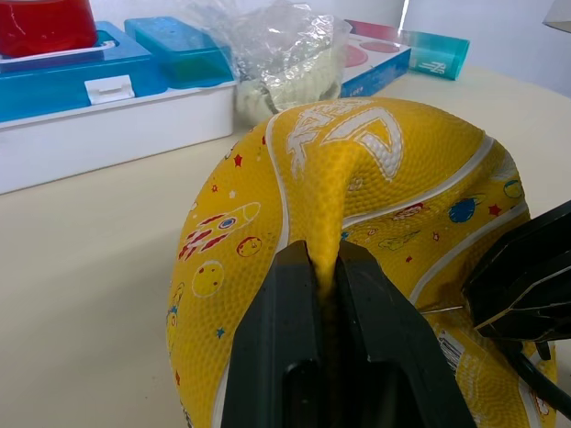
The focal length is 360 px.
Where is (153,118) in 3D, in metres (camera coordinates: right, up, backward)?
(-0.129, 0.093, -0.354)

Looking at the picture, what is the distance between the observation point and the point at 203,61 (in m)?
0.353

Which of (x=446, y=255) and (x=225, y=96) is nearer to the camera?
(x=446, y=255)

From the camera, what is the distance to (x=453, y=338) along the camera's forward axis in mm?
145

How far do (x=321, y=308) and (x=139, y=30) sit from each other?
0.427 meters

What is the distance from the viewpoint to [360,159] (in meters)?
0.091

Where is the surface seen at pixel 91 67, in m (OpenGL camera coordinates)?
(-0.165, 0.124, -0.305)

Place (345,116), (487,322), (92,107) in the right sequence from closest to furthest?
(345,116) < (487,322) < (92,107)

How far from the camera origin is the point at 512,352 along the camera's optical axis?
5.80 inches

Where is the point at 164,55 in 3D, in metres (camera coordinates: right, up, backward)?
(-0.117, 0.154, -0.351)

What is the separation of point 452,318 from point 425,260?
30mm

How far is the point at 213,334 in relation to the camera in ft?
0.325

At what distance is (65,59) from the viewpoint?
313 millimetres

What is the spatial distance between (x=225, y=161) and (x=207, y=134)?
0.268 m

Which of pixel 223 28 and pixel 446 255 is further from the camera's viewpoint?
pixel 223 28

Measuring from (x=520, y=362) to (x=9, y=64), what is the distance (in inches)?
15.82

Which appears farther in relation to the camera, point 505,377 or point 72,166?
point 72,166

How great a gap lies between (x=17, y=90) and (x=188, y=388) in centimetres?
29.9

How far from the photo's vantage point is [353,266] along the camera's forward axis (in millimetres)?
76

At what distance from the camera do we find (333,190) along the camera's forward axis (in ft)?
0.275

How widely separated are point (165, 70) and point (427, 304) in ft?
1.061

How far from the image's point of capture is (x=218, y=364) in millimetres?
93

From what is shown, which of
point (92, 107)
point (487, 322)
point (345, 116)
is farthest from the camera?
point (92, 107)
